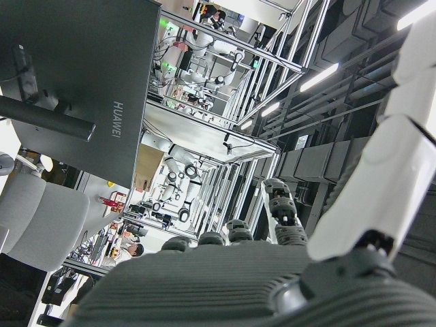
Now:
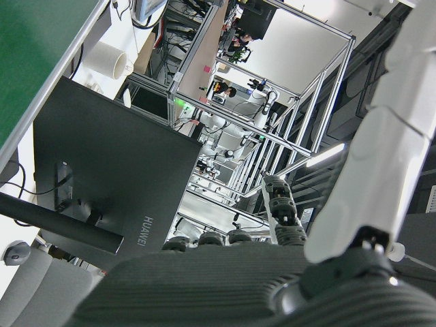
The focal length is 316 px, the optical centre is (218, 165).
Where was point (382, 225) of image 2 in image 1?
on the gripper
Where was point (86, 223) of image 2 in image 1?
[54, 111]
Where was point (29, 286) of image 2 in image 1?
[27, 209]
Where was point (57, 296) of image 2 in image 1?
[56, 217]
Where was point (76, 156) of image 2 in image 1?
[31, 36]
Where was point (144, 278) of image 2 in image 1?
on the gripper
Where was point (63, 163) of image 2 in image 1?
[19, 47]
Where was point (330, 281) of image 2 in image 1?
on the gripper
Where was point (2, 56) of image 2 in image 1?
out of view
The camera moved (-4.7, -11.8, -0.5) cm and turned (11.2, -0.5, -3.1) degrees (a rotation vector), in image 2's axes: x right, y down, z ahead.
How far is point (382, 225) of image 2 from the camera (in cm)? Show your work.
In image 1: it moves with the camera, so can't triangulate
Estimated depth ≈ 7.3 cm
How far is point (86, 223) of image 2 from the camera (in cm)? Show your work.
In image 1: (54, 111)
Lens distortion: small
With the camera's turn undone = (54, 111) rotated by (-11.2, 0.5, 3.1) degrees = (62, 165)
Disparity in y = 165 - 223 = -58 px
Pixels from centre = 165 - 165 = 0 px
Depth = (focal length · move down - pixels from centre · move ahead) / disparity = (316 · (-11.8) - 0 · (-0.5)) / (-58) = (-3728.8 - 0) / (-58) = -3728.8 / (-58) = 64.3 cm
